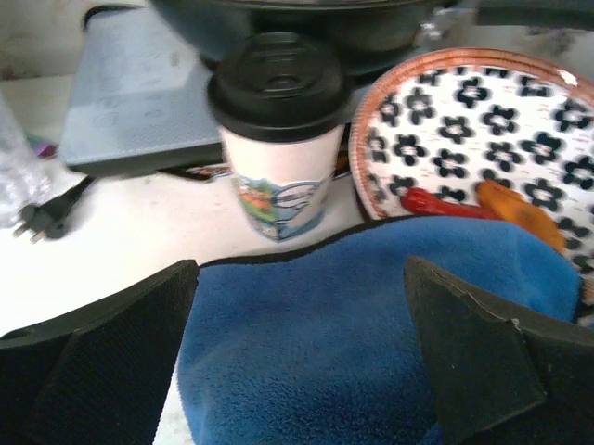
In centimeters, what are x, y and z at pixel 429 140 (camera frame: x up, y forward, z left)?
(6.4, 27.6, -9.8)

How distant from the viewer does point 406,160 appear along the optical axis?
0.268 meters

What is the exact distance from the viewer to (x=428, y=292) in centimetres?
12.0

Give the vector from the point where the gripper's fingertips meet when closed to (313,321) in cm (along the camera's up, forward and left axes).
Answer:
(-3.1, 3.5, -1.2)

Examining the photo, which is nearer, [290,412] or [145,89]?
[290,412]

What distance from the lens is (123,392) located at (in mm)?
91

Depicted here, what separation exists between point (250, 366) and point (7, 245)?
0.750ft

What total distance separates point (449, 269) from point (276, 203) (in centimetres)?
11.2

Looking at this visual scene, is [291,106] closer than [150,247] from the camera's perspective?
Yes

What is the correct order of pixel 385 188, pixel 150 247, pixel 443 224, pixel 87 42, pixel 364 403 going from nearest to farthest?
pixel 364 403, pixel 443 224, pixel 385 188, pixel 150 247, pixel 87 42

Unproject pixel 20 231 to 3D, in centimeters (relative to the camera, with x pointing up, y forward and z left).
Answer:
(-0.5, 25.7, 19.9)

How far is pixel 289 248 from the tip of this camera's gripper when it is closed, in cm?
12.2

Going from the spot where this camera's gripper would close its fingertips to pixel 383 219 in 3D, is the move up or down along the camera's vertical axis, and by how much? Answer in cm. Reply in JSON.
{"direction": "up", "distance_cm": 2.1}

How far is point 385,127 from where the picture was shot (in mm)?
272

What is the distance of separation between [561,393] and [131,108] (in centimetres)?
32.9

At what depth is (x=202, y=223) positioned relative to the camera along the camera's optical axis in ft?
0.940

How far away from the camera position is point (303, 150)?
0.203 m

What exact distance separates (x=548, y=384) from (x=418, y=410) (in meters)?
0.090

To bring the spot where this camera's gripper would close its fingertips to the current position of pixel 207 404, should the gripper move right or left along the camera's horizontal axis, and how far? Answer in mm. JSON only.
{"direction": "left", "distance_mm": 35}

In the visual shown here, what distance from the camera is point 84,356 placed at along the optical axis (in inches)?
2.93

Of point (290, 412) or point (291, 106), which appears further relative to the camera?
point (291, 106)

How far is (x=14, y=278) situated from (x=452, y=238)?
291mm

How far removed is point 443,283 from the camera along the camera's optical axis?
111mm

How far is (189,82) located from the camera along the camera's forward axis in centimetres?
32.5

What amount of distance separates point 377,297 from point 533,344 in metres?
0.118

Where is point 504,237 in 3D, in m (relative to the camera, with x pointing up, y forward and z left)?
(-0.007, 0.195, -0.110)

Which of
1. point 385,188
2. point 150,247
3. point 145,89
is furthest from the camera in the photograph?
point 145,89
